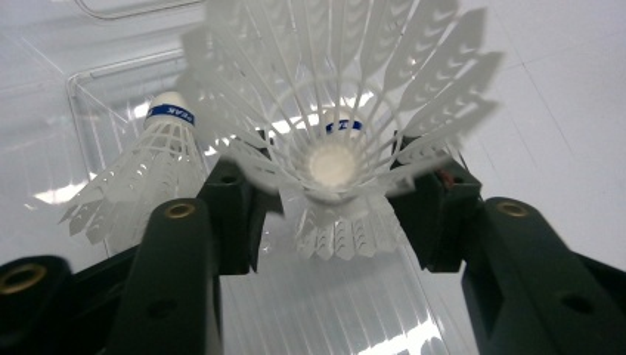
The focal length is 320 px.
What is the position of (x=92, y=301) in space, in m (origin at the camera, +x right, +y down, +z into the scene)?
(-0.043, 0.024, 0.062)

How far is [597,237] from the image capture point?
8.15 inches

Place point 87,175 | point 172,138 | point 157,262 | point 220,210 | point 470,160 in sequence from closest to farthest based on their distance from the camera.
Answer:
point 157,262 < point 220,210 < point 172,138 < point 87,175 < point 470,160

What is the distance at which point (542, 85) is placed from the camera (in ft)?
0.755

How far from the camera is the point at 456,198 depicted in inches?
3.17

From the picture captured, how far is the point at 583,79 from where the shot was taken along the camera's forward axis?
237 millimetres

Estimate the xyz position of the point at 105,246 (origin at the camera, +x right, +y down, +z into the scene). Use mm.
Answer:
(-107, 36, 164)

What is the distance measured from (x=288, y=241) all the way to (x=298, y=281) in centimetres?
2.2

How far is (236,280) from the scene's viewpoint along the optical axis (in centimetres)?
17.0

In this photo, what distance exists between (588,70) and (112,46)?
0.332 meters

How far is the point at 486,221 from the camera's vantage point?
2.94 inches

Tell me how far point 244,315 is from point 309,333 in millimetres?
35

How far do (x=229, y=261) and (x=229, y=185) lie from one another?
0.021 m

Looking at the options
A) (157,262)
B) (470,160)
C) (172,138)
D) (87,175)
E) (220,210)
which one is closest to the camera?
(157,262)

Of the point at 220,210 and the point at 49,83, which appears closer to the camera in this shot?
the point at 220,210

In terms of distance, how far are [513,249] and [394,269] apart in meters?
0.125

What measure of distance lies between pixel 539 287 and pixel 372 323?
0.134 metres

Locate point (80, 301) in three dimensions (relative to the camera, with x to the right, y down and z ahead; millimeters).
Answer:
(-45, 24, 61)

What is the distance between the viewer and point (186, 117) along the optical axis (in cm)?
15.7

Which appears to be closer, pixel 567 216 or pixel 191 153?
pixel 191 153

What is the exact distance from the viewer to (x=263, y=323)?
0.166 m

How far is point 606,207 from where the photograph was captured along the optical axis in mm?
213

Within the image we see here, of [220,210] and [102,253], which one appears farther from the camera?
[102,253]
